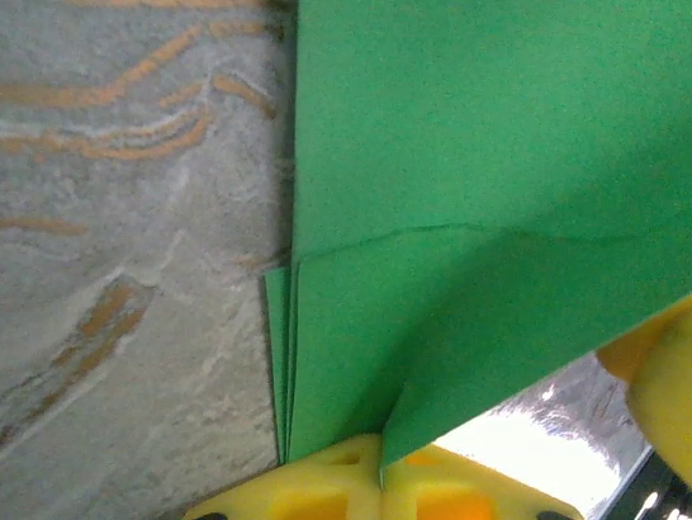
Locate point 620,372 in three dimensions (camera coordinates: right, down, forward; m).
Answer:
(0.035, 0.014, 0.060)

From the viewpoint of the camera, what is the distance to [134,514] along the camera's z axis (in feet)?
0.212

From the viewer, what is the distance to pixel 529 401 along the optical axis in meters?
0.132

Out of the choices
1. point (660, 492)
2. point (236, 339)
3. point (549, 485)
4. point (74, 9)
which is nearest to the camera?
point (74, 9)

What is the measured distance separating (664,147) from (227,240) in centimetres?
6.1

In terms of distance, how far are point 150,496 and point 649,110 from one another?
8.6 centimetres

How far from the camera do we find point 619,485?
233mm

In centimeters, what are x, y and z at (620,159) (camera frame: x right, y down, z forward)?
(4.0, -1.5, 7.0)

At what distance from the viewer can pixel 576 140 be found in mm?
71

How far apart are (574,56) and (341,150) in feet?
0.114

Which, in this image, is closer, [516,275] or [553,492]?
[516,275]

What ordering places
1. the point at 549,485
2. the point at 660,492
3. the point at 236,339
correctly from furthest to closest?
the point at 660,492, the point at 549,485, the point at 236,339

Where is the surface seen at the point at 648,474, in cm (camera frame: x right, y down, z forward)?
(16.1, 11.4, 25.1)

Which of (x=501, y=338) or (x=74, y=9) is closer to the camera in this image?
(x=74, y=9)

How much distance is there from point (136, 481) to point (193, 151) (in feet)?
0.138

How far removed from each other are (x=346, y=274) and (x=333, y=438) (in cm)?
3.0

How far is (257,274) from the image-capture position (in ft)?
0.216

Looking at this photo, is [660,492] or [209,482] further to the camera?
[660,492]

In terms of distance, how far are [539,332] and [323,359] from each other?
0.031 m

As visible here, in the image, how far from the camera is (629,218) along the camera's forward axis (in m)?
0.067

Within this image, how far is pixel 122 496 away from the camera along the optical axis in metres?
0.063

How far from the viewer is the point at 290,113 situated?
6.2 centimetres

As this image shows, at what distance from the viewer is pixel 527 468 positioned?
147mm
